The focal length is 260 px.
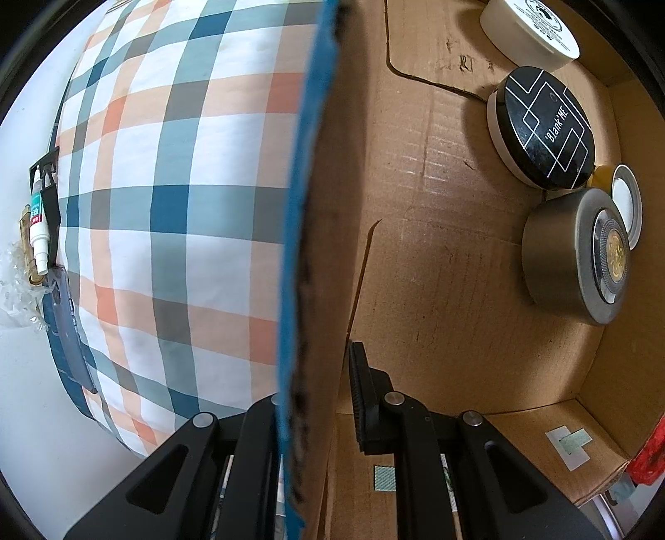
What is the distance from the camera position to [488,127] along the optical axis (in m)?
0.107

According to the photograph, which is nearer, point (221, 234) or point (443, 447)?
point (443, 447)

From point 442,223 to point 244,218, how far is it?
104mm

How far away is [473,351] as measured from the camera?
136 mm

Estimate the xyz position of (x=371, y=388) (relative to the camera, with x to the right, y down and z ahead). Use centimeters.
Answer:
(1.3, 3.8, 8.4)

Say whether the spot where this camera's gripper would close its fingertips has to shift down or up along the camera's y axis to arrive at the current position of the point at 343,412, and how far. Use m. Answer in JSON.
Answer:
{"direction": "down", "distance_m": 0.048}

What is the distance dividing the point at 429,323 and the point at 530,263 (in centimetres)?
6.8

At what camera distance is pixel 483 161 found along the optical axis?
0.112 m

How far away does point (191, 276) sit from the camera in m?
0.138

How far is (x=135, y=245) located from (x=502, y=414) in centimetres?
29.3

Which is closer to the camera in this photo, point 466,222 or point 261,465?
point 261,465

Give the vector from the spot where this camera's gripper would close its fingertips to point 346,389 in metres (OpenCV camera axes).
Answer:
(0.007, 0.030, 0.012)

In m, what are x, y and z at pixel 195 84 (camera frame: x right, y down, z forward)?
(-0.089, -0.125, 0.107)

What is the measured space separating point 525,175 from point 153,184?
218mm

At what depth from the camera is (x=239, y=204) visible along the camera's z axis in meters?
0.128

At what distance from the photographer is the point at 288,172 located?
0.119 metres

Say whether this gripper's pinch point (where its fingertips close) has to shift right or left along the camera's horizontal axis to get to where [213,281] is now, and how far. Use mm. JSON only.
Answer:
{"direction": "left", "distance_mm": 72}

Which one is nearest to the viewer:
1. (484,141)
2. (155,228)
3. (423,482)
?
(423,482)

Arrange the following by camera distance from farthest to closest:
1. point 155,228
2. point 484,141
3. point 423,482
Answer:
point 155,228, point 484,141, point 423,482

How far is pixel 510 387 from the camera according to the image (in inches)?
5.54

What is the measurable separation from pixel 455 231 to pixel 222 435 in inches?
5.34

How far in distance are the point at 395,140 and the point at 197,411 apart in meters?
0.231

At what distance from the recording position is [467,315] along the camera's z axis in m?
0.131

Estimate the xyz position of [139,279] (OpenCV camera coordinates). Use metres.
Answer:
(-0.135, -0.001, 0.138)

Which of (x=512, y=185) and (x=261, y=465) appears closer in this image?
(x=261, y=465)

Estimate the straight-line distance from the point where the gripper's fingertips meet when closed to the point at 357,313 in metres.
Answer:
0.022

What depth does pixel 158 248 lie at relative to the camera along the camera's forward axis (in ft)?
0.438
